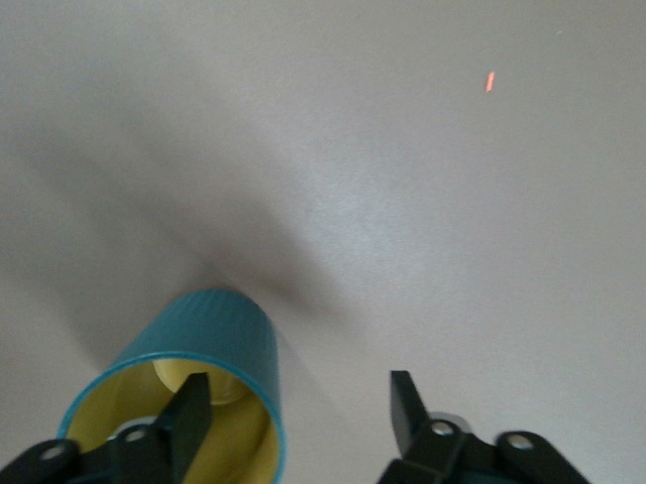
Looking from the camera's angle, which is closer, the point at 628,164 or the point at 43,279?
the point at 43,279

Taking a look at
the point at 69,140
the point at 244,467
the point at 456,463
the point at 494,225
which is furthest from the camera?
the point at 494,225

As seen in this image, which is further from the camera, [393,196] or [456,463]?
[393,196]

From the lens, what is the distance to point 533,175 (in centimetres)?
23.6

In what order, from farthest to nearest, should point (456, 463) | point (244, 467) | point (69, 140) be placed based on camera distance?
point (69, 140), point (244, 467), point (456, 463)

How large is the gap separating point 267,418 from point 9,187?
182 millimetres

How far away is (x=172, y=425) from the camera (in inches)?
4.63

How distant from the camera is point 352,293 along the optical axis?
9.20 inches

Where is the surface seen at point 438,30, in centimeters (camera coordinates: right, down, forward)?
(6.3, -12.0, 21.8)

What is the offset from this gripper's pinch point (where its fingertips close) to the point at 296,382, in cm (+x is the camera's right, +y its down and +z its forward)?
(-0.7, 2.5, 7.4)

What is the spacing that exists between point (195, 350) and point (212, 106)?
132 mm

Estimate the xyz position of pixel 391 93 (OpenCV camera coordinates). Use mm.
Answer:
(37, -85, 220)

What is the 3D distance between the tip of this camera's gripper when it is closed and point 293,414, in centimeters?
9.0

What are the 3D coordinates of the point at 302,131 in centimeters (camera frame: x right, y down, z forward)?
(-1.3, -6.2, 21.7)

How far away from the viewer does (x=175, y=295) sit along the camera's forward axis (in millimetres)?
222

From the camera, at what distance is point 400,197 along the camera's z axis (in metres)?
0.229

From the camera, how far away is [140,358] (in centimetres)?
14.1

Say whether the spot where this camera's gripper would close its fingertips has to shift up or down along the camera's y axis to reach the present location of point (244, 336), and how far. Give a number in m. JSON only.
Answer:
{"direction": "up", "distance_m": 0.019}

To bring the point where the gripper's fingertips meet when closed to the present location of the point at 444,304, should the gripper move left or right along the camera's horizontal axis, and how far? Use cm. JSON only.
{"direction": "right", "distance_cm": 8.4}

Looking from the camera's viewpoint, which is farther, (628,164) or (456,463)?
(628,164)

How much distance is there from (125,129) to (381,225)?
0.150 metres

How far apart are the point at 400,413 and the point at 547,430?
0.195 metres

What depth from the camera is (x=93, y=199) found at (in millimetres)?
209

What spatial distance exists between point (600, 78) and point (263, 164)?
20.7 cm

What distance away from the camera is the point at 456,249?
0.778 ft

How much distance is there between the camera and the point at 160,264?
218mm

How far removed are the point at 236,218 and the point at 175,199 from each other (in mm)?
35
